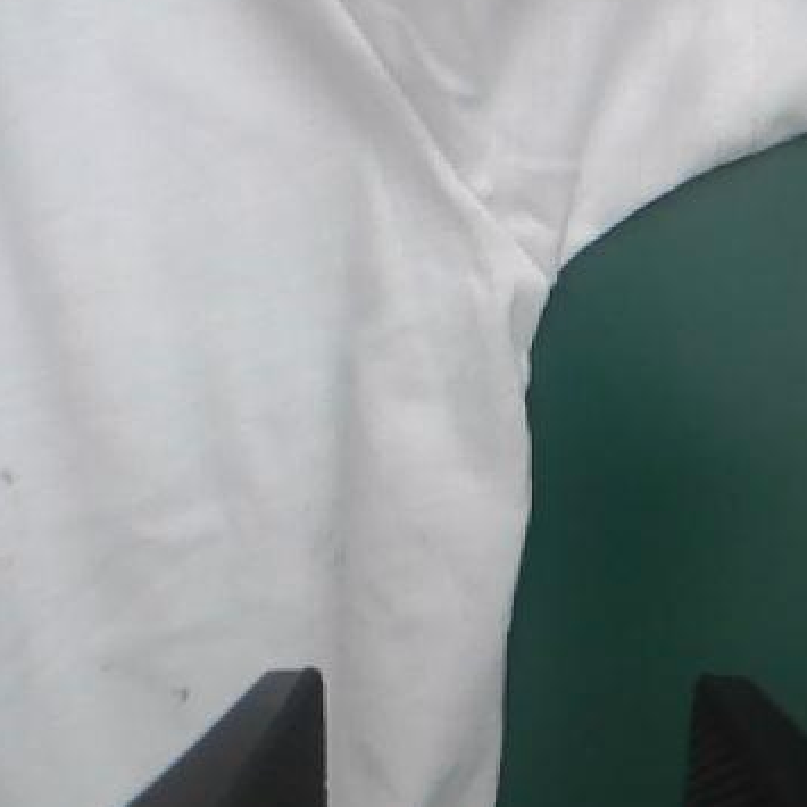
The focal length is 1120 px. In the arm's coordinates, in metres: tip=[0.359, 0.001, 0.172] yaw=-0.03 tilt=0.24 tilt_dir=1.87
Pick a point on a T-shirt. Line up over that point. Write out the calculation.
T-shirt: pixel (112, 308)
Going straight down, the gripper lands at: (537, 564)
Offset right in the image ≈ -0.080 m
Offset up in the image ≈ 0.047 m
Image right, in the arm's axes = (cos(yaw), sin(yaw)) = (cos(-0.03), sin(-0.03)) = (1.000, -0.030)
Image up, in the arm's axes = (-sin(yaw), cos(yaw)) = (0.030, 1.000)
Move = offset right * image right + offset up * image up = -0.080 * (1.000, -0.030) + 0.047 * (0.030, 1.000) = (-0.079, 0.049) m
New position = tip + move = (0.359, 0.001) + (-0.079, 0.049) = (0.280, 0.050) m
Distance to move = sqrt((-0.079)^2 + 0.049^2) = 0.093 m
Already lined up (within 0.02 m)? 0.093 >= 0.02, so no
